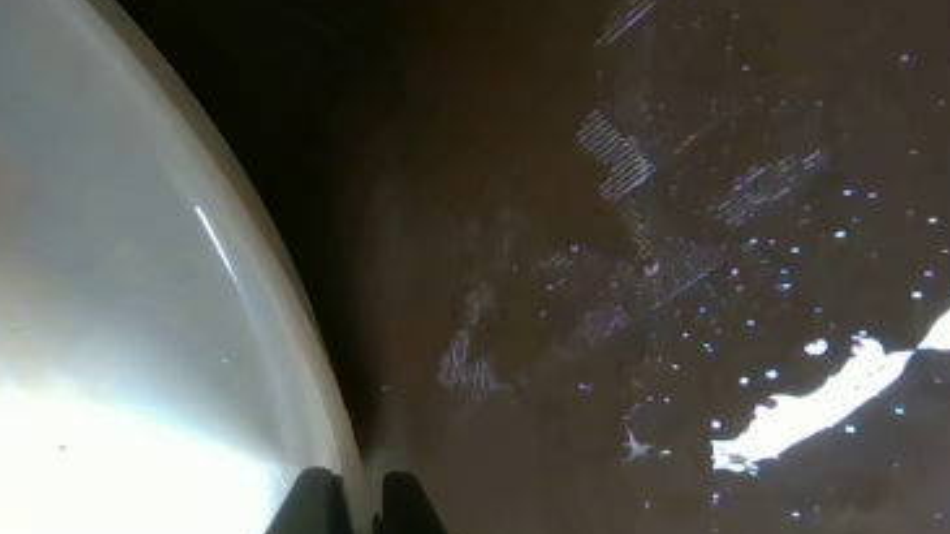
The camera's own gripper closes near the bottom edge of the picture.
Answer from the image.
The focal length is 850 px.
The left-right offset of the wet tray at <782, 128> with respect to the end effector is 4.1 centimeters right.
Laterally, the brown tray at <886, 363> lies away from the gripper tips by 5.6 centimeters right.
